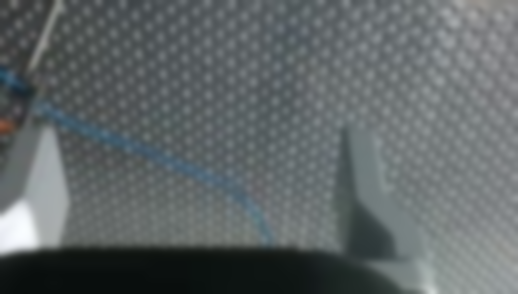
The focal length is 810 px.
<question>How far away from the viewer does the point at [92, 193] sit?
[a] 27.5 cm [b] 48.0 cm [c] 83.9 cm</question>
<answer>c</answer>
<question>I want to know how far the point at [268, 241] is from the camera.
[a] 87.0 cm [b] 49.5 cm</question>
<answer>a</answer>
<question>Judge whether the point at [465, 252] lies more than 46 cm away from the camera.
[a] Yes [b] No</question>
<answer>a</answer>
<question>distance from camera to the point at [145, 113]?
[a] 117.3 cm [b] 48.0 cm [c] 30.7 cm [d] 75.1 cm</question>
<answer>d</answer>
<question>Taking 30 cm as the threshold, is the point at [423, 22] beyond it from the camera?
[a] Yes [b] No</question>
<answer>a</answer>
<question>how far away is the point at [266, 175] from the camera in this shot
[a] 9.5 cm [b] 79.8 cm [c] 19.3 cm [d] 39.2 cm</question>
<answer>b</answer>
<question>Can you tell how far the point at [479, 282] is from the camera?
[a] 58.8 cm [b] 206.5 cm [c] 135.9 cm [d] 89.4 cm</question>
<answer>d</answer>
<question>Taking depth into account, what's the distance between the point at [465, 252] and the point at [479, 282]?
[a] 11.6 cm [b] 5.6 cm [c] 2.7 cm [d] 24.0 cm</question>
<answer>b</answer>
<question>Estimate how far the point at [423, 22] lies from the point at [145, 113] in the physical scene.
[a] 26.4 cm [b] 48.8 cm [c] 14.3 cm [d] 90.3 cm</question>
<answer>a</answer>
